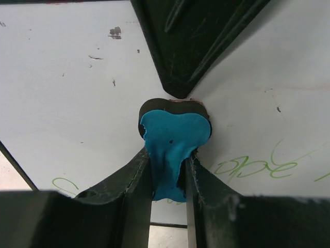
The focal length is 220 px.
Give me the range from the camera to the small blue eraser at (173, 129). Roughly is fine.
roughly 5 inches
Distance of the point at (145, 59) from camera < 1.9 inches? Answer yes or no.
no
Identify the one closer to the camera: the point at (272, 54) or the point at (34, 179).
the point at (272, 54)
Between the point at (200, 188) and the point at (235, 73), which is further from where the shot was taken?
the point at (235, 73)
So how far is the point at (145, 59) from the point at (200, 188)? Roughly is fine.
roughly 3 inches
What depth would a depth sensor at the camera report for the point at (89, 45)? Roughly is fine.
roughly 4 inches
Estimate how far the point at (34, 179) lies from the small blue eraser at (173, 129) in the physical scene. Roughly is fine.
roughly 6 inches
